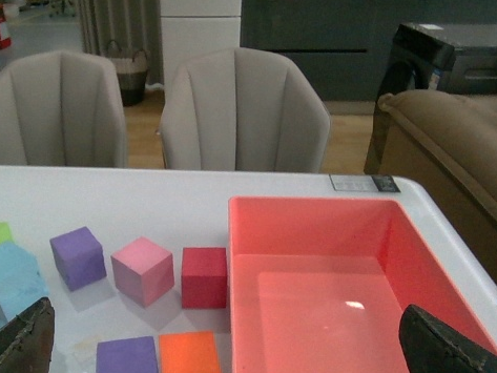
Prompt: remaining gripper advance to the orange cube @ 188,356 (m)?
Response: approx. 0.228 metres

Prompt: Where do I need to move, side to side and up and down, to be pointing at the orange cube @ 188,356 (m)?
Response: 0.013 metres to the left / 0.265 metres down

